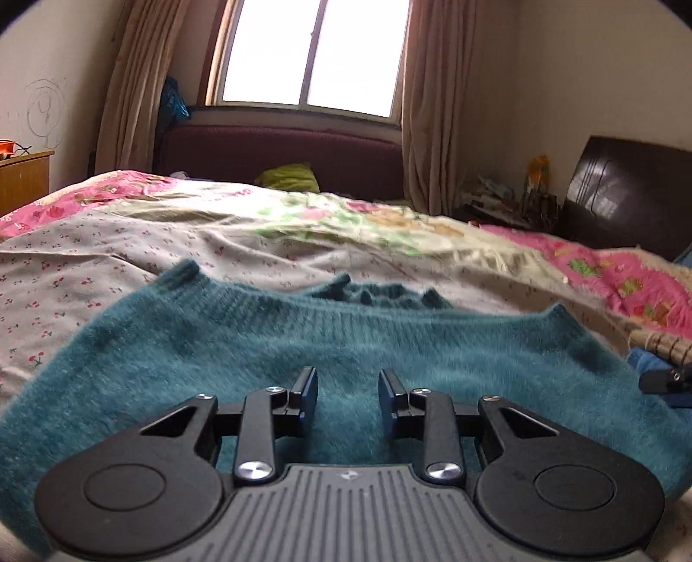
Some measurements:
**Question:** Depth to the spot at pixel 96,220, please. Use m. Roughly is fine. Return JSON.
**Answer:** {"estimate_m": 0.4}

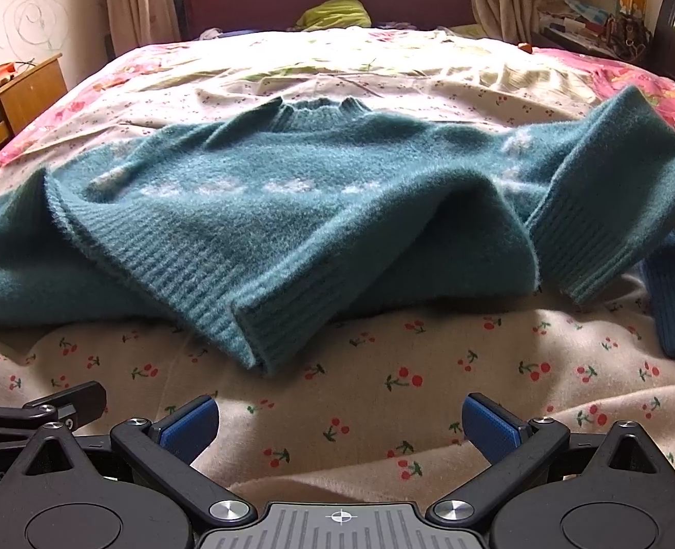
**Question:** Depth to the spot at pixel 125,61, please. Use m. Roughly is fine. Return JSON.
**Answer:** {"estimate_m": 1.0}

